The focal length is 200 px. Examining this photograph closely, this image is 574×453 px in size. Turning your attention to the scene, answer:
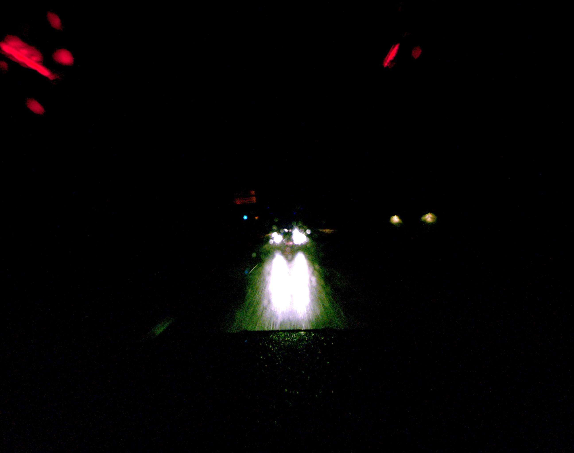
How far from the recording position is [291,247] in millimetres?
16510

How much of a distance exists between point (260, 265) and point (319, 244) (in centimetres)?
961

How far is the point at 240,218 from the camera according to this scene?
53480 millimetres

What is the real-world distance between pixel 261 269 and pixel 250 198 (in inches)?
387

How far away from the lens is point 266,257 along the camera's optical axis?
11.3 metres

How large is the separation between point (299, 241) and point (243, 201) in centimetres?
595

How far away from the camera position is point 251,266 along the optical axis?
8867 millimetres

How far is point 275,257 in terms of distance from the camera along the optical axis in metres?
11.2

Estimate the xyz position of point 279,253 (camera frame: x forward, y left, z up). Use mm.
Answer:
(13151, 581, -1637)

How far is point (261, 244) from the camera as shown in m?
19.1

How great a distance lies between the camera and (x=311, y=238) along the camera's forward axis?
2650 cm

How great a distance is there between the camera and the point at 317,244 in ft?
58.7

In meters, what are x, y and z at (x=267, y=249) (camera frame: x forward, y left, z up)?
(15.68, 1.64, -1.61)

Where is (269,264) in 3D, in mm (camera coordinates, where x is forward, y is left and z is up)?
(9041, 839, -1624)

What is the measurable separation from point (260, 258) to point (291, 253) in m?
2.45

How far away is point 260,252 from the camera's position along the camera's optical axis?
532 inches
